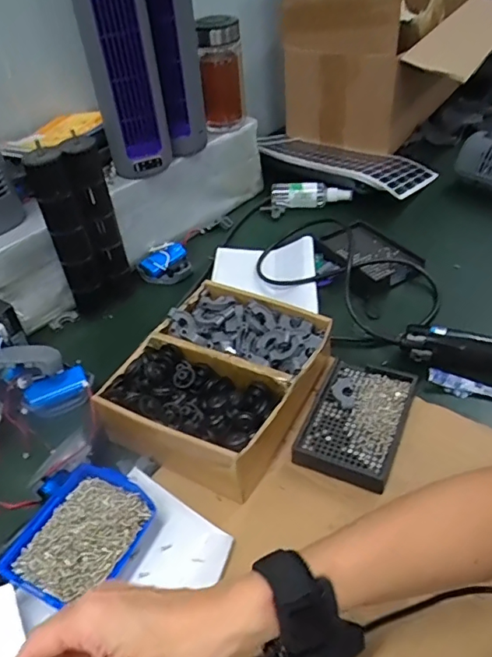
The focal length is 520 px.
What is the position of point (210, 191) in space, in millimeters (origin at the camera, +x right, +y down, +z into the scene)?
(-57, -221, 836)

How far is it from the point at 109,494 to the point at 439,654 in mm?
284

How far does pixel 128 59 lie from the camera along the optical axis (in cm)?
63.7

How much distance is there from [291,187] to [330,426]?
48.8 cm

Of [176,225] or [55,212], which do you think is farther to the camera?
[176,225]

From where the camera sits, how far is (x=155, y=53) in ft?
2.169

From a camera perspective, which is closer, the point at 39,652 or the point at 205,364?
the point at 39,652

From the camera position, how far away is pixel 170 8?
646 mm

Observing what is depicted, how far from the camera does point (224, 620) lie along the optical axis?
281 mm

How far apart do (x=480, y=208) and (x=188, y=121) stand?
0.503 m

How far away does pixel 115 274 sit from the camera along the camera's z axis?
695 millimetres

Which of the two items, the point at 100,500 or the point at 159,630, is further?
the point at 100,500

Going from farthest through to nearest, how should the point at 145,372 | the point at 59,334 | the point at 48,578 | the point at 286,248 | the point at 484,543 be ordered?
the point at 286,248 > the point at 59,334 > the point at 145,372 > the point at 48,578 > the point at 484,543

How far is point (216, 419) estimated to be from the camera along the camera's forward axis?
0.501m

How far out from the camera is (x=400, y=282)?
2.343 feet

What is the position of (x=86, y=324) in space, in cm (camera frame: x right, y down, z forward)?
(-21.7, -0.5, 69.9)

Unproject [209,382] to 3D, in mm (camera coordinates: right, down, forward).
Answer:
(-38, 57, 544)

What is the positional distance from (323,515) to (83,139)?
48.4cm

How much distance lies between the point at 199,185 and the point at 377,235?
0.933ft

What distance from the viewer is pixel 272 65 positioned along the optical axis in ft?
3.423

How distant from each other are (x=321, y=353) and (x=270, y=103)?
0.704 meters

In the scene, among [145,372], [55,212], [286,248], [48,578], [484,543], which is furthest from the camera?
[286,248]

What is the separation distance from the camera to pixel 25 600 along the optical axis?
0.397 meters
